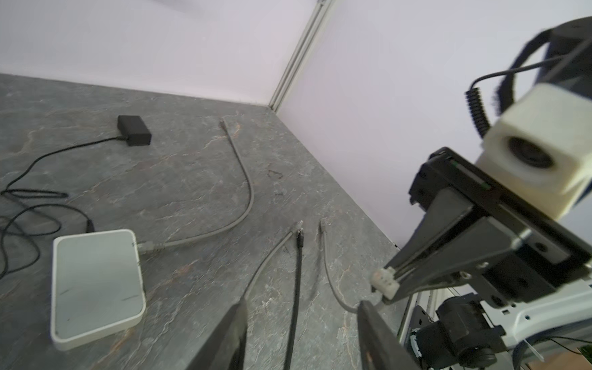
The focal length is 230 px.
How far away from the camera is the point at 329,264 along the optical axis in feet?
1.520

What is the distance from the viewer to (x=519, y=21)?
51.1cm

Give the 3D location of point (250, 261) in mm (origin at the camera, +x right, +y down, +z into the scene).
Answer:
(-73, 117, 372)

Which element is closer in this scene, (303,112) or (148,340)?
(148,340)

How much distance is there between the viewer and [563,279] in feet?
0.427

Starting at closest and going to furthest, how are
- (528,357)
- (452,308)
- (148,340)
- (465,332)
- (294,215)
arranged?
(148,340) < (465,332) < (452,308) < (294,215) < (528,357)

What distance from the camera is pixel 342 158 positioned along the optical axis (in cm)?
79.9

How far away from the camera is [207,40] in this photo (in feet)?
1.906

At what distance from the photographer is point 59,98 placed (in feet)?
1.275

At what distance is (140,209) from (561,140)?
16.24 inches

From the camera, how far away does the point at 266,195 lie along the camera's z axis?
0.502 metres

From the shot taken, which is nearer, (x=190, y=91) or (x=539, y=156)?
(x=539, y=156)

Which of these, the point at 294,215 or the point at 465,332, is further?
the point at 294,215

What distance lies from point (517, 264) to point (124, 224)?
16.11 inches

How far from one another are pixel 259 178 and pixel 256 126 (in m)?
0.229

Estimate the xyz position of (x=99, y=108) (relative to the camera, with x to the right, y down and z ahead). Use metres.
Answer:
(-0.359, -0.130, 0.419)

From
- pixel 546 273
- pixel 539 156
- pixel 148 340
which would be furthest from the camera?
pixel 148 340

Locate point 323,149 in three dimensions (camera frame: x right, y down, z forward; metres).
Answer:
(0.103, -0.120, 0.837)

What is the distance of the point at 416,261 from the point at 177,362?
0.262 metres

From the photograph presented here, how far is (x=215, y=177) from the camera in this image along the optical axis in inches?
17.99

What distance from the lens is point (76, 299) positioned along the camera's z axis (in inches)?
8.58

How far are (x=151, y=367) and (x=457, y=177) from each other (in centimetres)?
32.1

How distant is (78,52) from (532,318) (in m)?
0.857
